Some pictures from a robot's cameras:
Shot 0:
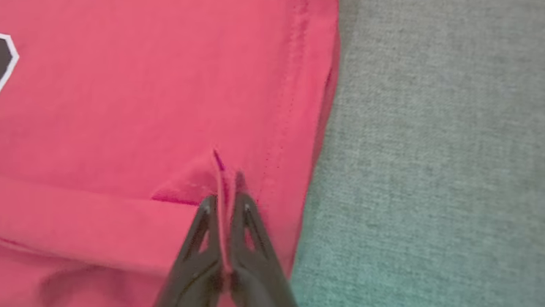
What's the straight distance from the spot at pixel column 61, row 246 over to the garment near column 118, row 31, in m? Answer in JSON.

{"estimate_m": 0.097}

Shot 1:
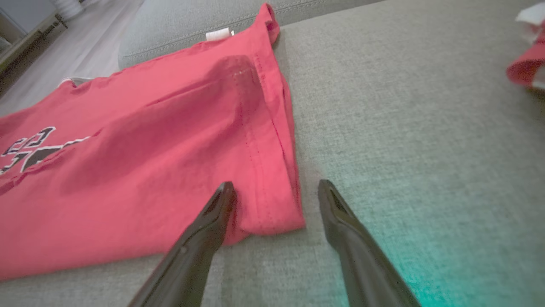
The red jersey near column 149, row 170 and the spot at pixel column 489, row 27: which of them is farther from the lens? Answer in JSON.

{"estimate": "spot at pixel column 489, row 27"}

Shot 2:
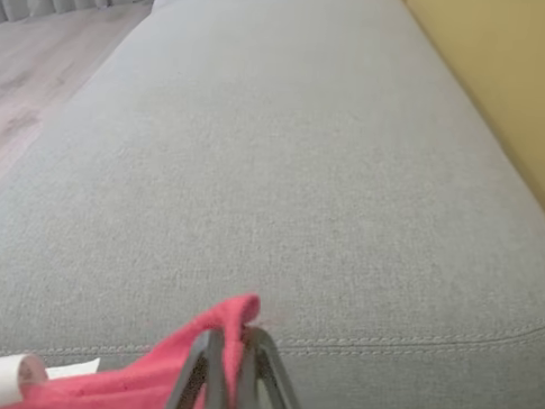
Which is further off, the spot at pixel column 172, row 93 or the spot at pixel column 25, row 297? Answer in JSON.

{"estimate": "spot at pixel column 172, row 93"}

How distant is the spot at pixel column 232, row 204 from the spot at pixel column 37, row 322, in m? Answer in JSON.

{"estimate_m": 0.178}

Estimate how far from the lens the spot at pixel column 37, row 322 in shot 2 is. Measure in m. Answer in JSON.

{"estimate_m": 0.380}

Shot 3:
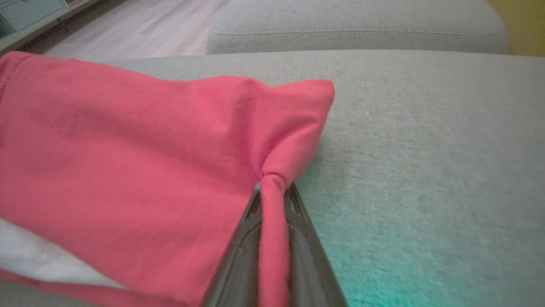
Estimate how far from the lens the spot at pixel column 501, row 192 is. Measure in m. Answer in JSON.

{"estimate_m": 0.092}

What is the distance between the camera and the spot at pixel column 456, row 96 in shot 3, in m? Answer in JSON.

{"estimate_m": 0.133}

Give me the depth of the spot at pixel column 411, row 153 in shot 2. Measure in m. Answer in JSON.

{"estimate_m": 0.520}

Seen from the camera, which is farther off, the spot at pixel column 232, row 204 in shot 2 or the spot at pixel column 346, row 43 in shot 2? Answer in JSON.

{"estimate": "spot at pixel column 346, row 43 in shot 2"}

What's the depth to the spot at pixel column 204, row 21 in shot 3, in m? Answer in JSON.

{"estimate_m": 1.321}

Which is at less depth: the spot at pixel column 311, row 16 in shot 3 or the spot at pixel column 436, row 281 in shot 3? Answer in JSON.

{"estimate": "spot at pixel column 436, row 281 in shot 3"}

